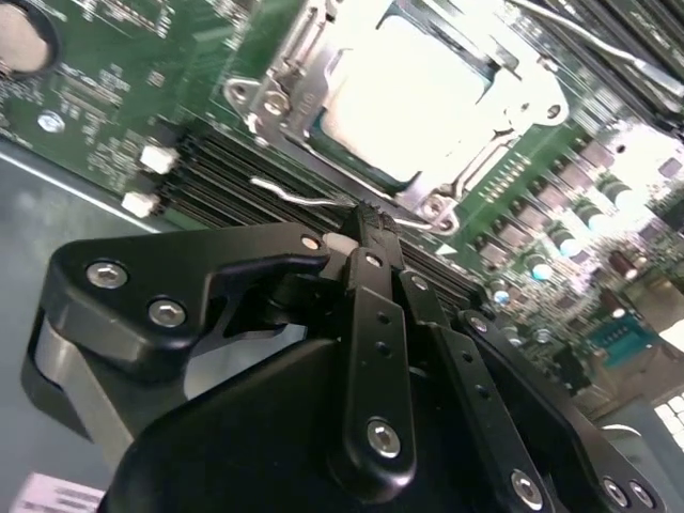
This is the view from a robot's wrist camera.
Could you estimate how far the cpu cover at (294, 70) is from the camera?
135 mm
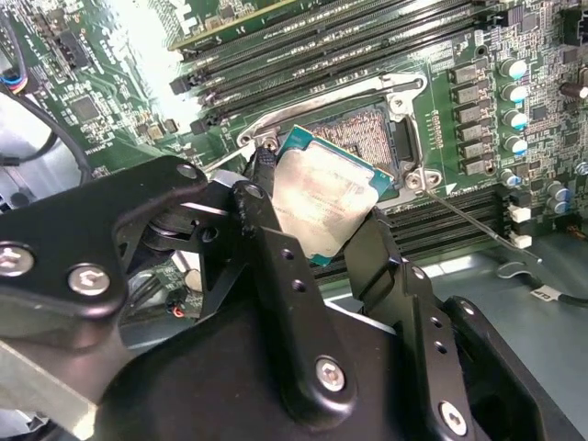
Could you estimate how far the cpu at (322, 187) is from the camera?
141 mm
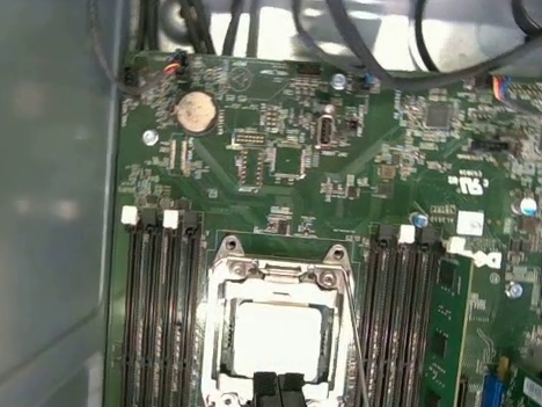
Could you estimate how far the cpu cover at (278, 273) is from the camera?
235 mm
